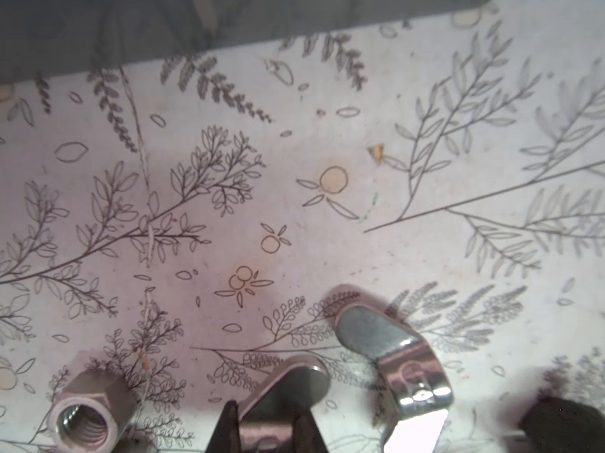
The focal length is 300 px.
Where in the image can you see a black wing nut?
(571, 446)

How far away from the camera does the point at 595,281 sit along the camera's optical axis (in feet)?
0.36

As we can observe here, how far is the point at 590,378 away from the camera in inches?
4.51

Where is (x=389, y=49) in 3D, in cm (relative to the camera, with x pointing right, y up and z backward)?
(2.4, 4.8, -9.4)

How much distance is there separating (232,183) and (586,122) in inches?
4.26

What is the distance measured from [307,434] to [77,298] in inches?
3.37

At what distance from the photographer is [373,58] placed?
94 millimetres

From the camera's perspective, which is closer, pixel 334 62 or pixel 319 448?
pixel 319 448

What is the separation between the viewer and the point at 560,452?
10.0 cm

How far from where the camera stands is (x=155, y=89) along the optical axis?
0.09 metres

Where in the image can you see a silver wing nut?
(291, 382)

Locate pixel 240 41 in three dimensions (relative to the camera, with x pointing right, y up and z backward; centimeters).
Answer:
(-1.9, 5.0, -8.8)

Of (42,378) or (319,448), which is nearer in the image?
(319,448)

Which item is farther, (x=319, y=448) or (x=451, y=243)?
(x=451, y=243)

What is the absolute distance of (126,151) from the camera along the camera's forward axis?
3.52 inches

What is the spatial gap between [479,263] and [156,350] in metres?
0.11

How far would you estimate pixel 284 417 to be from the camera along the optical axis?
8.0cm

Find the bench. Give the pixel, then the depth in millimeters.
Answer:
[268, 175], 95 millimeters

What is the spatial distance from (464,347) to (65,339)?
14.0 cm

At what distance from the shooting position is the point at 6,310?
9.1cm
